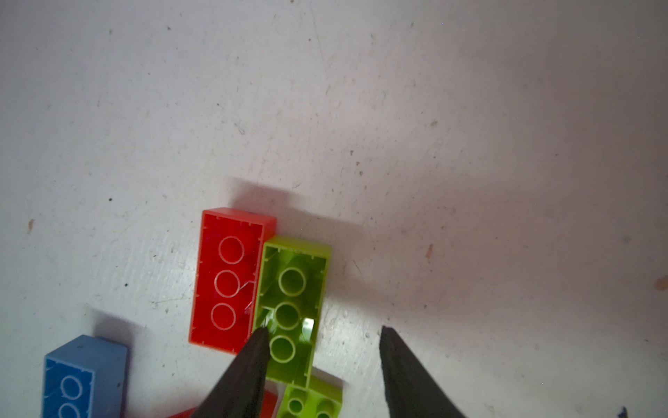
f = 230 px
Q1. To slide the red brick @ <228, 279> toward the centre of the photo, which side of it should you push on, right or left?
A1. left

Q2. Which way should the red brick @ <228, 279> slide to reach the nearer side edge of the photo, left or right?
A2. left

